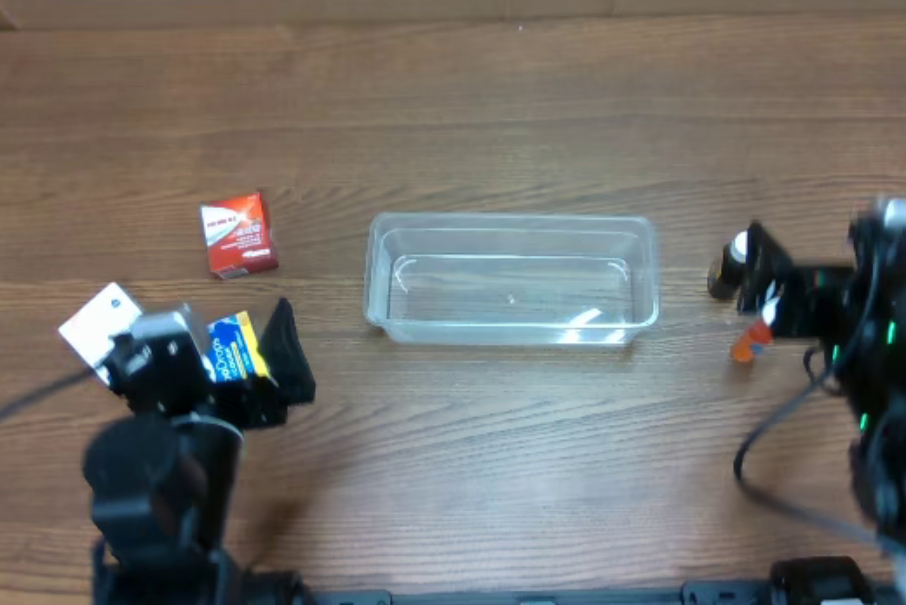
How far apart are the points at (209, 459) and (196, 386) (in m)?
0.06
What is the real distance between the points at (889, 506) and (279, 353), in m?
0.43
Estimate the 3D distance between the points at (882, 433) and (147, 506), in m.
0.46
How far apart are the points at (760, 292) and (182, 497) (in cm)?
43.9
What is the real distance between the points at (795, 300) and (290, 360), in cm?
38.4
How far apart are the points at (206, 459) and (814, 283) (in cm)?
45.6
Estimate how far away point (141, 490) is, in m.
0.46
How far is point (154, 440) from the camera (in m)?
0.48
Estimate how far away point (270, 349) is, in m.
0.59
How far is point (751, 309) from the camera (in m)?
0.64
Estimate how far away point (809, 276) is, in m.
0.59
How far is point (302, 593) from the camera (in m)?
0.70
